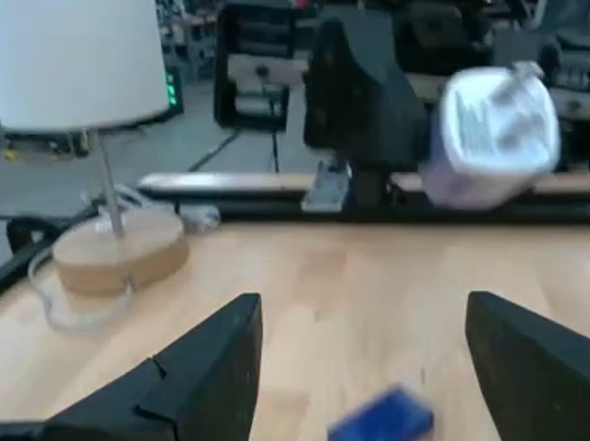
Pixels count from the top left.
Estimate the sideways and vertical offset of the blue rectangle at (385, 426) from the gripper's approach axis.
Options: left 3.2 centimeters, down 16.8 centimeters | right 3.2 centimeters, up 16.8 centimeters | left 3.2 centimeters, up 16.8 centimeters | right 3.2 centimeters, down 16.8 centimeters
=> right 3.2 centimeters, down 16.8 centimeters
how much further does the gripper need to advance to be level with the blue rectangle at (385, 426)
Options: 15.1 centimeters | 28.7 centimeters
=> 15.1 centimeters
